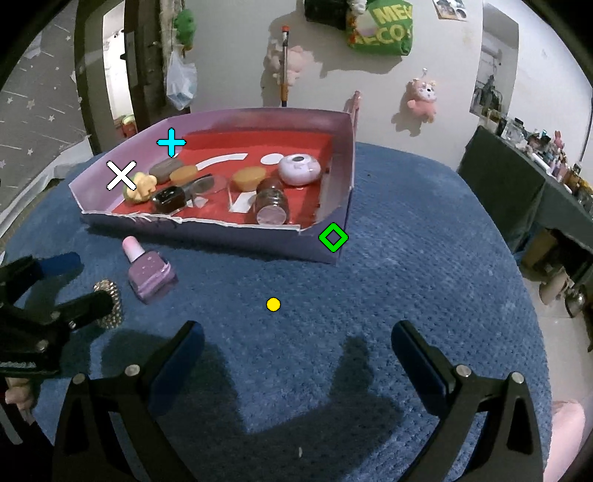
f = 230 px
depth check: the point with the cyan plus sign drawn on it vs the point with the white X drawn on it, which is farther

point with the cyan plus sign drawn on it

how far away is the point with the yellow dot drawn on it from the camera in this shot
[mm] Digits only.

150

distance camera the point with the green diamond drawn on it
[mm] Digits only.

150

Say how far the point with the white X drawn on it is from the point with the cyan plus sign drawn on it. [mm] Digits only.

129

